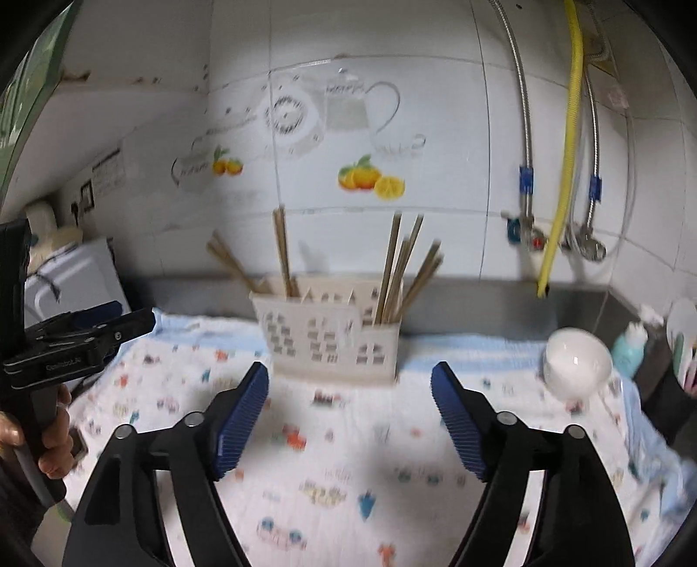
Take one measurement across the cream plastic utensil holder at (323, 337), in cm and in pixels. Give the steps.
Actual size ≈ 15.3 cm
Opposite edges: (321, 382), (327, 277)
Size in pixels = √((327 - 321)² + (382 - 277)²) = 105 px
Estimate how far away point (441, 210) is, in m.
0.379
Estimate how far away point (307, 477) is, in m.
0.250
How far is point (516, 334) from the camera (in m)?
0.428
